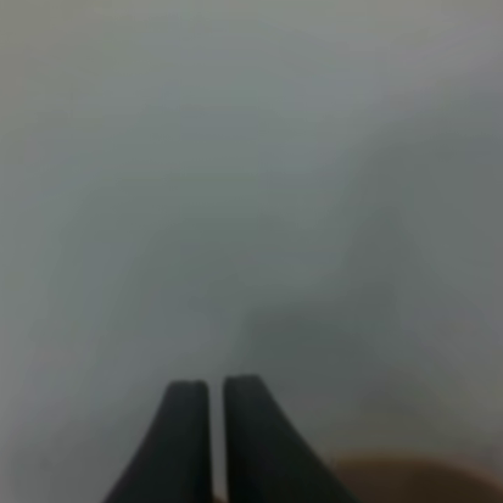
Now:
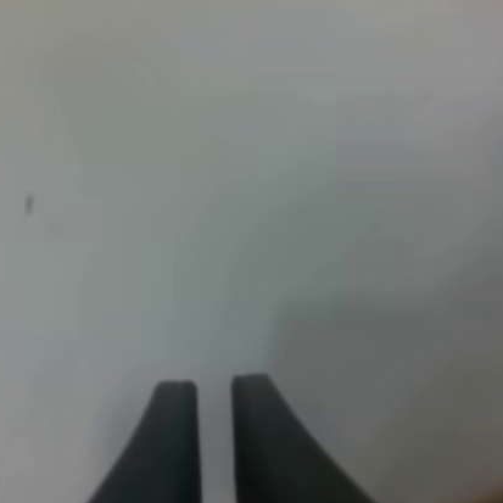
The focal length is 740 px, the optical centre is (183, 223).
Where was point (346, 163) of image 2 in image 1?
[124, 199]
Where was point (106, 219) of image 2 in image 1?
out of view
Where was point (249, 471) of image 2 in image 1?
on the gripper
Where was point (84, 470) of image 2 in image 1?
out of view
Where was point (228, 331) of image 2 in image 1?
[16, 372]
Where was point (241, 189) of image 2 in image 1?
[25, 229]
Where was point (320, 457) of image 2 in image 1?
on the gripper
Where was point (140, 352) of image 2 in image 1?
out of view
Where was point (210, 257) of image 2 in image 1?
out of view
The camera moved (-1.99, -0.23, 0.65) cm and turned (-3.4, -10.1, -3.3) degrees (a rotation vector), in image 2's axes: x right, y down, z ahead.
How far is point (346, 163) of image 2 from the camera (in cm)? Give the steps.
Match in image 1: (124, 199)
Lens distortion: small
Corrected for the turn = (124, 199) rotated by (3.4, 10.1, 3.3) degrees = (258, 155)
Shift in x = 258 − 346 = -88 px
Pixels from centre = 258 − 183 = 75 px
Depth = (focal length × move right − pixels from centre × move ahead) ÷ shift = (740 × (-1.99) − 75 × 0.65) ÷ (-88) = (-1472.6 − 48.75) ÷ (-88) = -1521.35 ÷ (-88) = 17.3 cm
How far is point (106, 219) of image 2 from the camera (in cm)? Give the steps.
Match in image 1: out of view, so can't triangulate
Depth ≈ 18.1 cm
